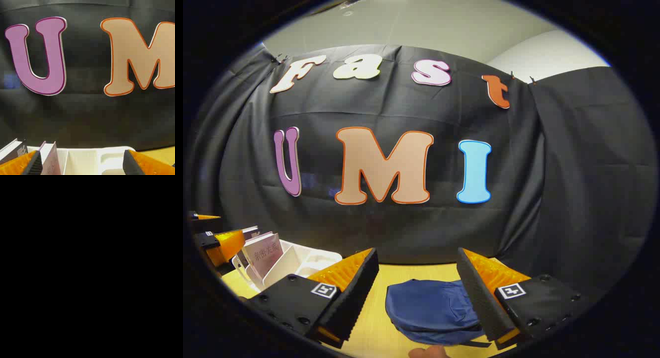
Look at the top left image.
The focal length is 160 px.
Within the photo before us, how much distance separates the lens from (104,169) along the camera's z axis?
1.056ft

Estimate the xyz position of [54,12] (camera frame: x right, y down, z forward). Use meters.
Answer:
(-0.128, -0.331, 0.537)

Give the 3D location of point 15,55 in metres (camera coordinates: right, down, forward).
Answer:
(-0.289, -0.145, 0.572)

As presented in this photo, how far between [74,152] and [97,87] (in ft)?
0.919

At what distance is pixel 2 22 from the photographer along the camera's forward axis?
0.547 m

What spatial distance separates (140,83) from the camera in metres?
0.570

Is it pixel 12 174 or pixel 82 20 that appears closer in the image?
pixel 12 174

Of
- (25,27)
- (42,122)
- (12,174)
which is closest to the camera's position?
(12,174)

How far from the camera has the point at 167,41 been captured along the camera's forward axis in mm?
552

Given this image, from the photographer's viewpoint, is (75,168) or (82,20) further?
(82,20)

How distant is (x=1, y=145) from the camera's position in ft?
1.975

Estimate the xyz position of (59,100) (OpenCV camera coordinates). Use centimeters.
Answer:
(-11.0, 5.6, 59.8)

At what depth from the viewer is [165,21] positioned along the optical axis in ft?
1.795

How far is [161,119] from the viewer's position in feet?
2.014

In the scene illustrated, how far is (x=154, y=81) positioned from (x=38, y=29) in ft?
1.573

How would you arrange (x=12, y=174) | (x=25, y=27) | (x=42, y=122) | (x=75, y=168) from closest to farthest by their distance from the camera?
(x=12, y=174), (x=75, y=168), (x=25, y=27), (x=42, y=122)

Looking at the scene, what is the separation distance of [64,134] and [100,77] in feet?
1.007

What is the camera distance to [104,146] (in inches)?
24.91

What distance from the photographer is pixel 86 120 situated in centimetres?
61.2

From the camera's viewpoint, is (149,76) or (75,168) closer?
(75,168)

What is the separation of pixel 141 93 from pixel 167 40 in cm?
26.6

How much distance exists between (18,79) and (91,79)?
30.3 centimetres

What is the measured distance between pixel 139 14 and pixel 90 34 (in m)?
0.228
